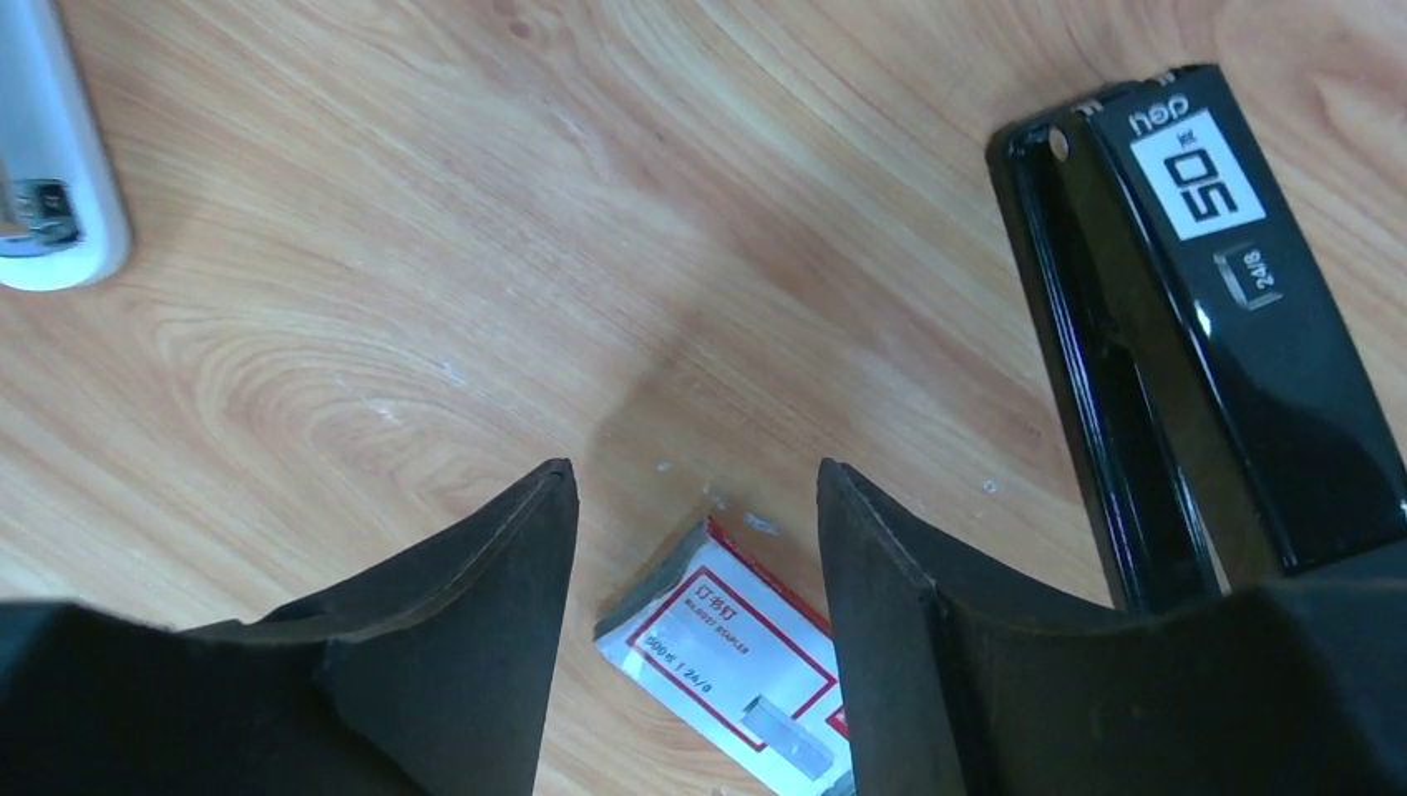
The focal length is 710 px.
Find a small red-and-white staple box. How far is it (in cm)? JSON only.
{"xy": [730, 637], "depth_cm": 16.3}
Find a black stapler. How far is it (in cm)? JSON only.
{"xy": [1212, 332], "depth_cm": 11.2}
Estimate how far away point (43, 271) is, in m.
0.149
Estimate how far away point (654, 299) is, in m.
0.157
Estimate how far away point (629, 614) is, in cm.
16.4
